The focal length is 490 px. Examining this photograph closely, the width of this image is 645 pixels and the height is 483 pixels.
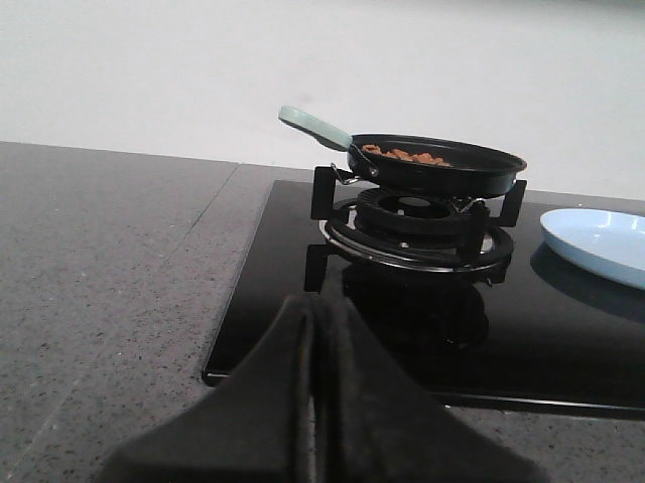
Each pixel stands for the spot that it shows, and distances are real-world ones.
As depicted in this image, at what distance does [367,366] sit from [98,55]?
72.2cm

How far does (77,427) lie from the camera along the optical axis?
21.9cm

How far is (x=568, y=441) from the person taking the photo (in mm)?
238

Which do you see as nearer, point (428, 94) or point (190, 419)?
point (190, 419)

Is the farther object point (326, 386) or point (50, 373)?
point (50, 373)

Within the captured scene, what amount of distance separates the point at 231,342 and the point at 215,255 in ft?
0.441

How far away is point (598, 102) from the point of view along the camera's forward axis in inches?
27.98

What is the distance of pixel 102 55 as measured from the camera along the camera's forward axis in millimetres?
684

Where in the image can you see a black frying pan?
(438, 168)

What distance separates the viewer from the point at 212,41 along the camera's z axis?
0.680 m

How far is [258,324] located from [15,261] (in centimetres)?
19.9

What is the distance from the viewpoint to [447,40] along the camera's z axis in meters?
0.683

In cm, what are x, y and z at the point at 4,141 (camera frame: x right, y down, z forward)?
(-46.5, -11.4, 72.7)

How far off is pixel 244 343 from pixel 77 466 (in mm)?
105

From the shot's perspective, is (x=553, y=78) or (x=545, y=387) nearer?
(x=545, y=387)

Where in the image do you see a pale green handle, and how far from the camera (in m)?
(314, 126), 0.363 m

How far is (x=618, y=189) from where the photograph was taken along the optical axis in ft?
2.469

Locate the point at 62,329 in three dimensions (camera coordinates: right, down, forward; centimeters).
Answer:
(-15.1, 6.4, 28.9)

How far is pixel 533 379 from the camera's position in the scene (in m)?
0.276

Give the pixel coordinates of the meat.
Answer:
[409, 155]
